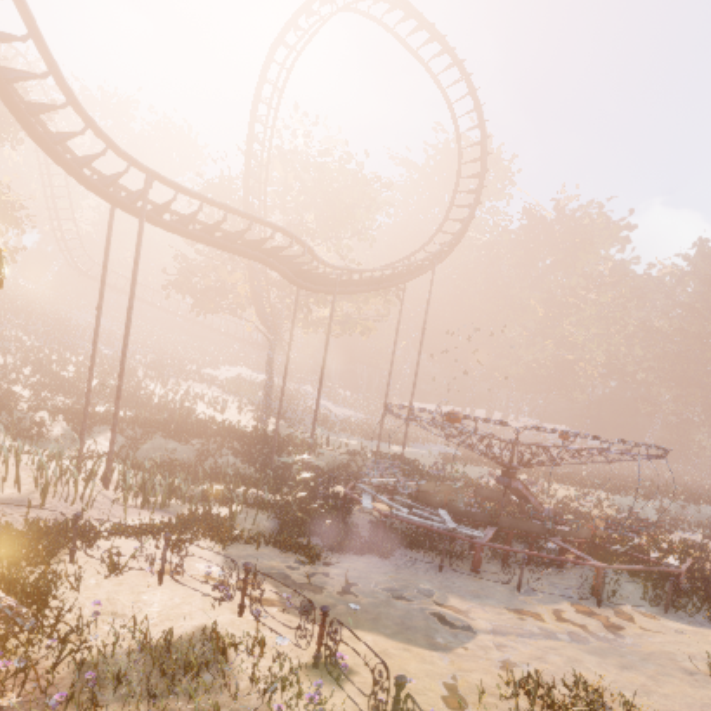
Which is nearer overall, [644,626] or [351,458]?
[644,626]

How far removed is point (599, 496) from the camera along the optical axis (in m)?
32.3

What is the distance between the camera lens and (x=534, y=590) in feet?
44.4

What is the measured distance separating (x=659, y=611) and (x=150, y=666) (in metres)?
13.0

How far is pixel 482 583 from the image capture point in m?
13.8

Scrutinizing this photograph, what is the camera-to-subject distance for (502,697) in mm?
7808

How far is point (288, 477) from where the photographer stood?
26.2 m

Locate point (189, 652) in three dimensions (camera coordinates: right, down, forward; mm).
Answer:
(-2494, 4477, 7678)

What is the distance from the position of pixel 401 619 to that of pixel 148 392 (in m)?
28.2

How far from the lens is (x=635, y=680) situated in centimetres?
931

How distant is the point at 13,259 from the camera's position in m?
32.3

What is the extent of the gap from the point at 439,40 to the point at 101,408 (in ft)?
85.7

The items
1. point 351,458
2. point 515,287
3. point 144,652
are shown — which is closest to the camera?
point 144,652

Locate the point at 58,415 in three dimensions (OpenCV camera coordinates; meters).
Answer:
(-13.48, 2.79, 24.32)

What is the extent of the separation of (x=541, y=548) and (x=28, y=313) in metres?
46.1

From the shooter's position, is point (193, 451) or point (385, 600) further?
point (193, 451)

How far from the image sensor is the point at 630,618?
42.7 feet

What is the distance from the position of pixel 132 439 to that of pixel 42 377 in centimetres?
1076

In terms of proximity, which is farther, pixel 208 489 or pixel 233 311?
pixel 233 311

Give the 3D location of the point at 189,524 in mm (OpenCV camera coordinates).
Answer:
(-4261, 4370, 13561)

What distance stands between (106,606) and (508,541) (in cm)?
1237

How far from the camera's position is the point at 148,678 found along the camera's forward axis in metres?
6.41

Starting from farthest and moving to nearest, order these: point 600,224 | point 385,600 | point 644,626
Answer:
point 600,224, point 644,626, point 385,600
